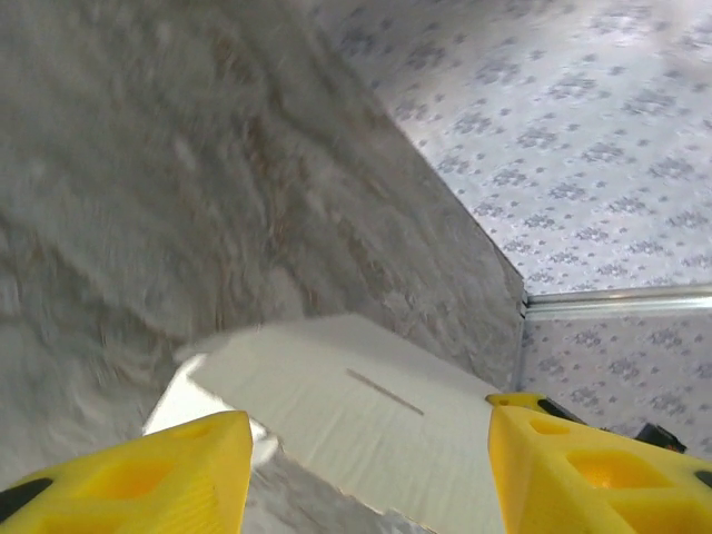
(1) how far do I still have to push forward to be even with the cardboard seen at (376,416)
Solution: Close to 6.1 centimeters.
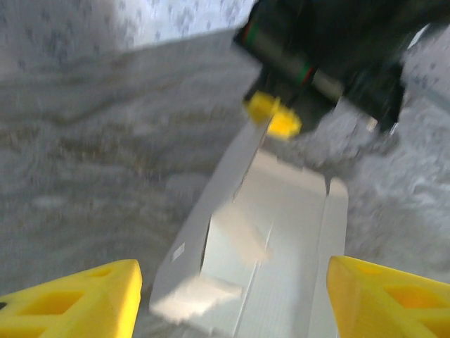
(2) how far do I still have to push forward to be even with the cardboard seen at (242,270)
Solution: Close to 15.8 centimeters.
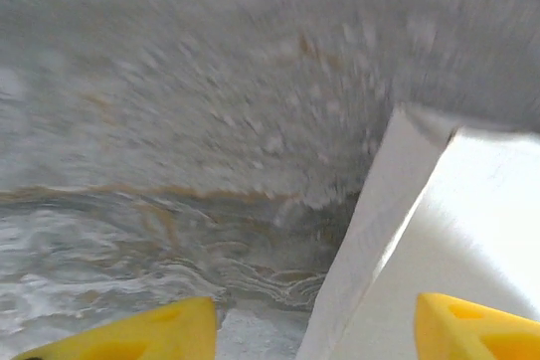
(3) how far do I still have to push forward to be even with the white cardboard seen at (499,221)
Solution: Close to 5.1 centimeters.
